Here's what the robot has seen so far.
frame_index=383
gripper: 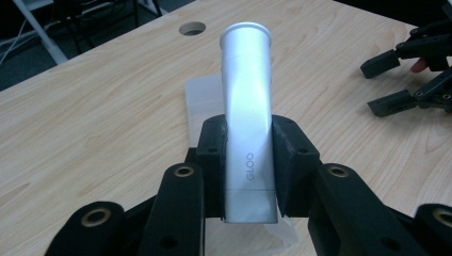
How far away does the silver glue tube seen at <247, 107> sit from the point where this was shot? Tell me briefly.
Close to 10.3 centimeters.
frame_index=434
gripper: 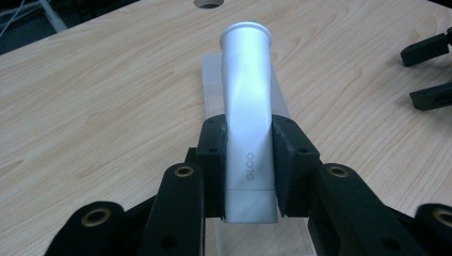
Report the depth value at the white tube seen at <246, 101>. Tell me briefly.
Roughly 10.4 centimeters from the viewpoint.
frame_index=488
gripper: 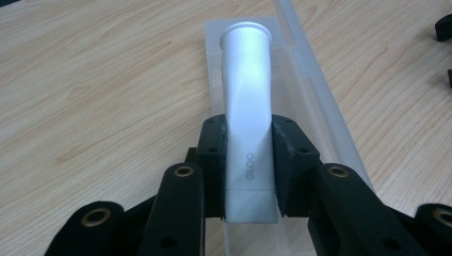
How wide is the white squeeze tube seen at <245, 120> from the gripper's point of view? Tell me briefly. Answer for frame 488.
Around 1.9 centimeters, I'd say.
